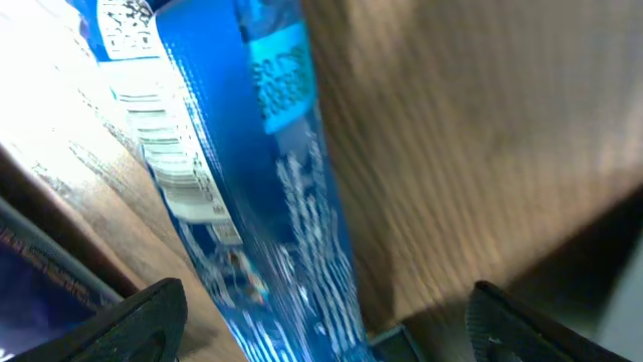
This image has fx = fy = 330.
Operator: What lateral offset separates the blue packet seen at column 206, row 61 from the gripper's fingertips?
Robot: left: 1.9 centimetres
Operator: From the hand camera, give the blue packet seen at column 206, row 61's vertical offset from the gripper centerline.
Robot: up: 6.6 centimetres
Operator: Tell me the distance between the camera and the blue packet seen at column 206, row 61.
Robot: 5.7 centimetres
